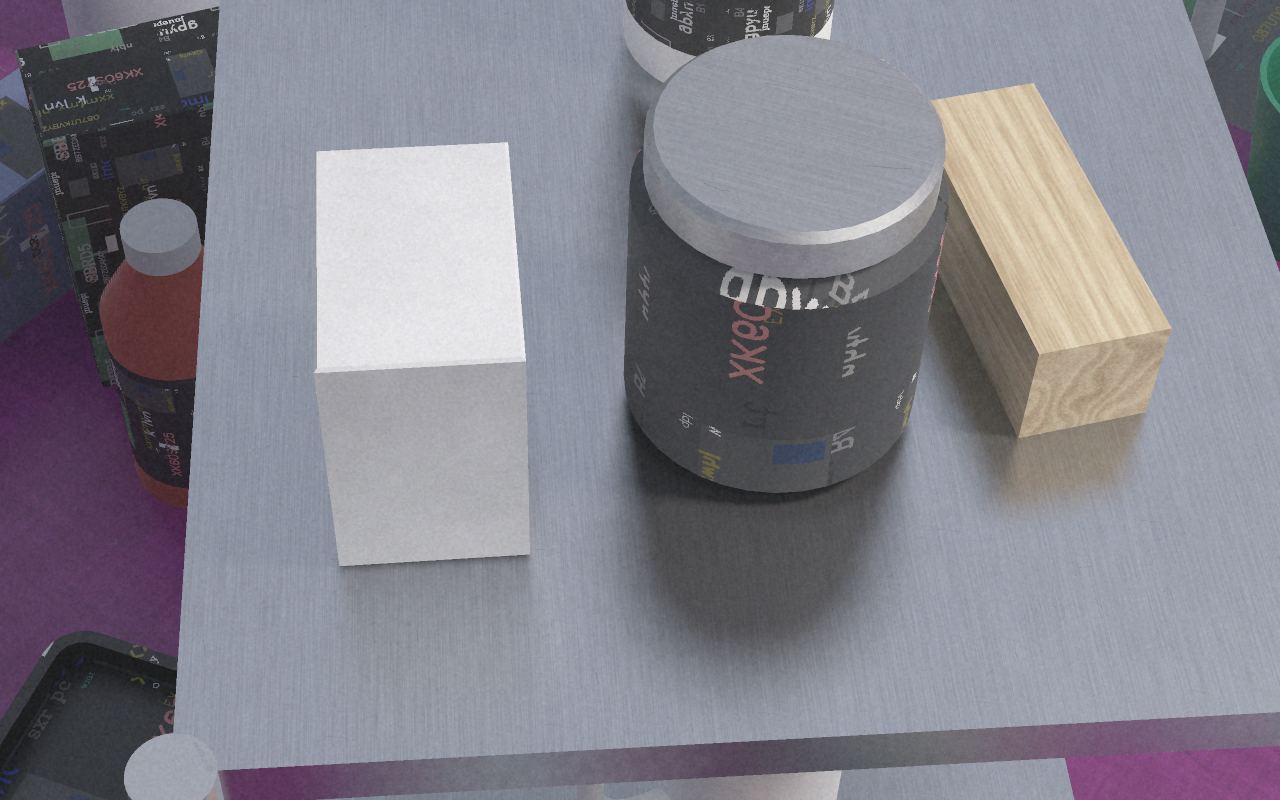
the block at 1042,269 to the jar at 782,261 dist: 0.103m.
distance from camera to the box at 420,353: 0.495m.
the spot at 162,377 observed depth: 0.900m.
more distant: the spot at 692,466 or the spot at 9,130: The spot at 9,130.
